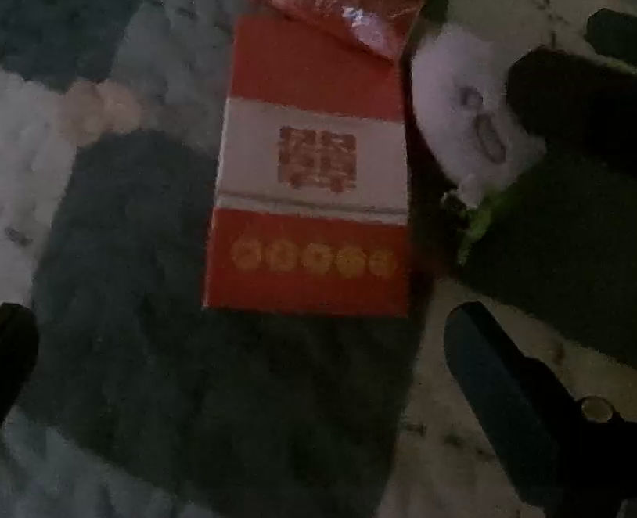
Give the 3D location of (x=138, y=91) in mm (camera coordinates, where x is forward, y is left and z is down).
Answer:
(154, 64, -59)

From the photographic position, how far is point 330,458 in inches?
5.90

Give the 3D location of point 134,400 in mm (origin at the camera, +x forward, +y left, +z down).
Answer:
(138, 55, 46)

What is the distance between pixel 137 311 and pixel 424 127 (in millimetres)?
106

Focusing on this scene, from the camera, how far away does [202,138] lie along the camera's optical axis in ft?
0.517

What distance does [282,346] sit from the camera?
15.3 cm

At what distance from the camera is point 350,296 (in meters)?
0.131

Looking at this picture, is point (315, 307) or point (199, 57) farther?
point (199, 57)

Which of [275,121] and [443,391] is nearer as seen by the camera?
[275,121]

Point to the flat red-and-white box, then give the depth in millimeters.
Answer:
(311,167), 136 millimeters

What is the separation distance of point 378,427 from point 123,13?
0.591 ft

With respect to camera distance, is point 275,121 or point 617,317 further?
point 617,317

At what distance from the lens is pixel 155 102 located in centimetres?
15.5

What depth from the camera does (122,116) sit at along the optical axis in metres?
0.152

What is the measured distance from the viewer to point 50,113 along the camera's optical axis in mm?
145

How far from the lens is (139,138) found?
0.152 metres

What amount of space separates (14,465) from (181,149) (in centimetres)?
12.3

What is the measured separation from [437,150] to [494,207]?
26 mm
